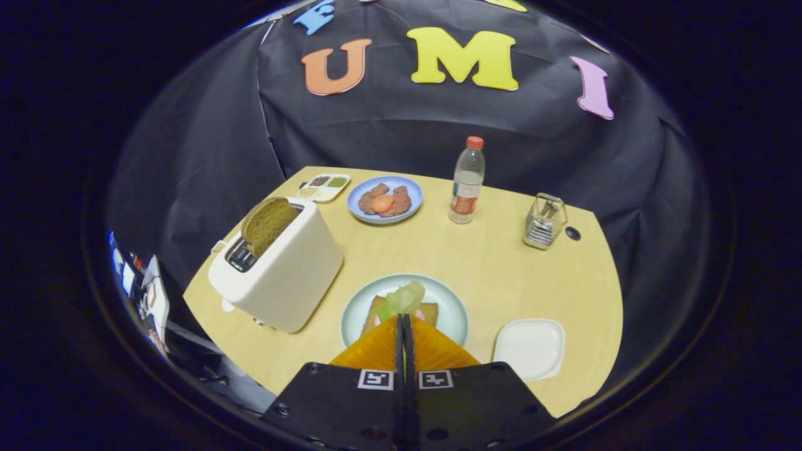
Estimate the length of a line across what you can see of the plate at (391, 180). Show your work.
Physical span ≈ 20.2 cm
Opposite edges: (347, 200), (421, 200)
Span in pixels = 421 - 347 = 74 px
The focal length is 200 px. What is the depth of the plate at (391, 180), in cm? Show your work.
Depth = focal length * physical span / span in pixels = 200 * 20.2 / 74 = 54.6 cm
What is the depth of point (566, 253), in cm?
38.8
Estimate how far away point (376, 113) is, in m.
0.617
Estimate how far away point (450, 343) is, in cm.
9.5
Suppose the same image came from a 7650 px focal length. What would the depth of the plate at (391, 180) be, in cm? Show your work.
Depth = focal length * physical span / span in pixels = 7650 * 20.2 / 74 = 2088.2 cm
